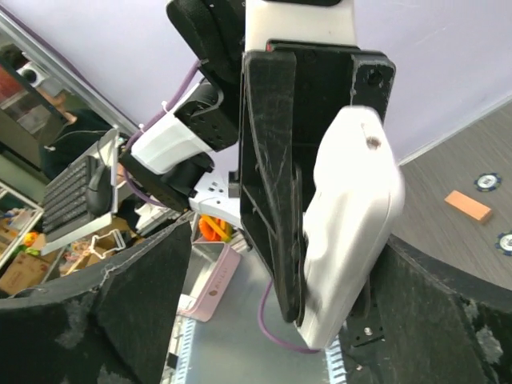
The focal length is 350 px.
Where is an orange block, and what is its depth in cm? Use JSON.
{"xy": [466, 204], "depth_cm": 54.6}
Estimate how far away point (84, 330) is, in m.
0.07
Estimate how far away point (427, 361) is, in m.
0.09
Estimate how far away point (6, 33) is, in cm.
58.6
